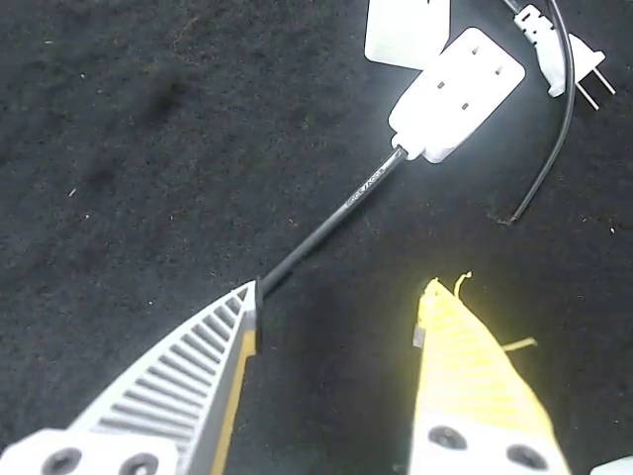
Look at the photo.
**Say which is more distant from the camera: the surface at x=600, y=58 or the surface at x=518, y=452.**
surface at x=600, y=58

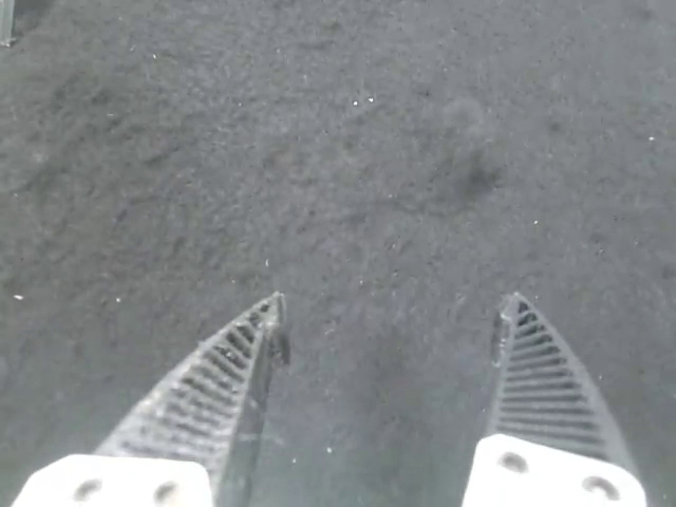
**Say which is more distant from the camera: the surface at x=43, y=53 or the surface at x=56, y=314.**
surface at x=43, y=53

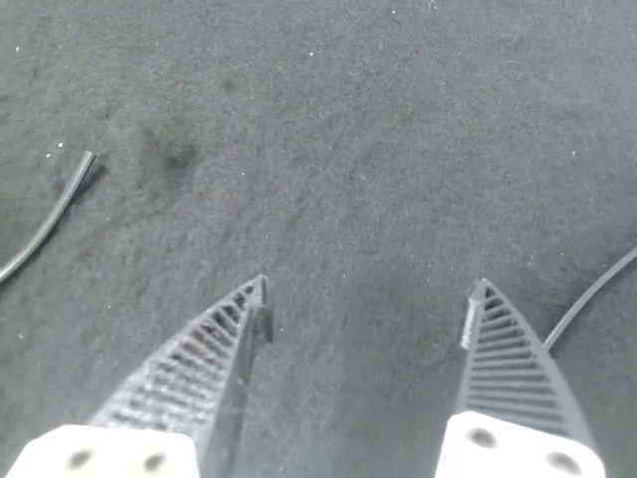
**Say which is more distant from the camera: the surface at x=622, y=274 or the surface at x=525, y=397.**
surface at x=622, y=274

